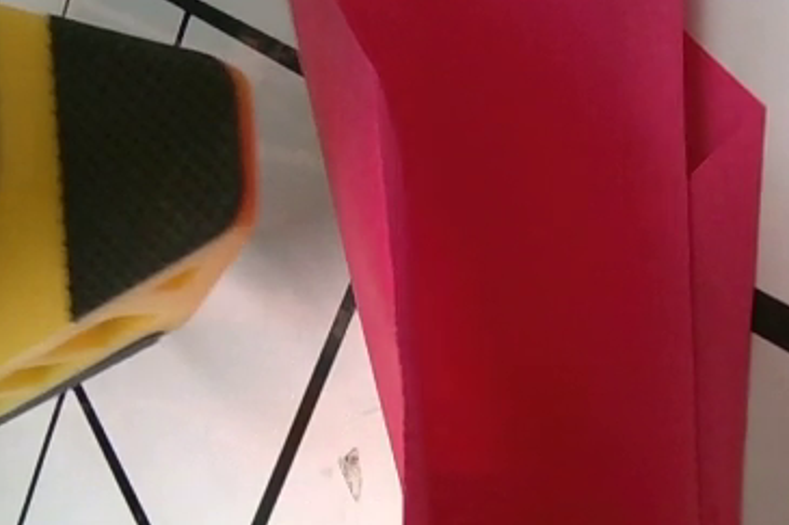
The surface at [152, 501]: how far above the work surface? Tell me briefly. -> It's 0mm up.
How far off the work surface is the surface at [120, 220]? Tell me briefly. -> Its height is 50mm.
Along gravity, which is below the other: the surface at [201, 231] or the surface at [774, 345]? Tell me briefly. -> It's the surface at [774, 345].
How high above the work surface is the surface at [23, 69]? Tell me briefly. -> Its height is 59mm.
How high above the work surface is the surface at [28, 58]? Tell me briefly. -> It's 59mm up.
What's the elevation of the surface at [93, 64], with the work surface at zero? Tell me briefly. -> Its height is 55mm.
